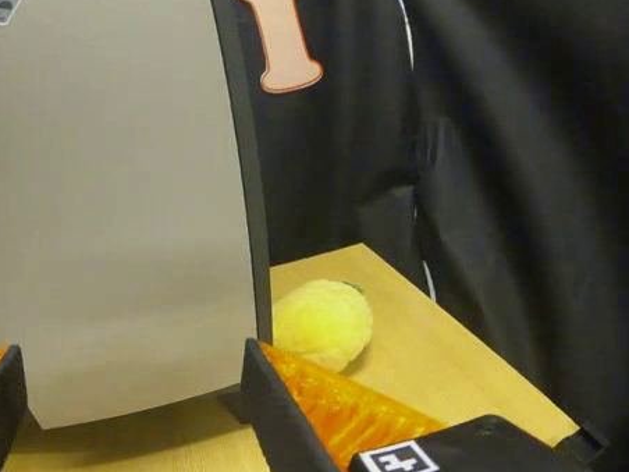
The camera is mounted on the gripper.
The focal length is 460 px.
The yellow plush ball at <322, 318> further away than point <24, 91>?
Yes
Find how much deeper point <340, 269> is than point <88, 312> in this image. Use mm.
632
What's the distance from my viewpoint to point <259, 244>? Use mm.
407
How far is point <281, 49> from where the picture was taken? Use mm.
952
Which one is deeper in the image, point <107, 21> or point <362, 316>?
point <362, 316>
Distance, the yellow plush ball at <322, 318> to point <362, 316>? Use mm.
67
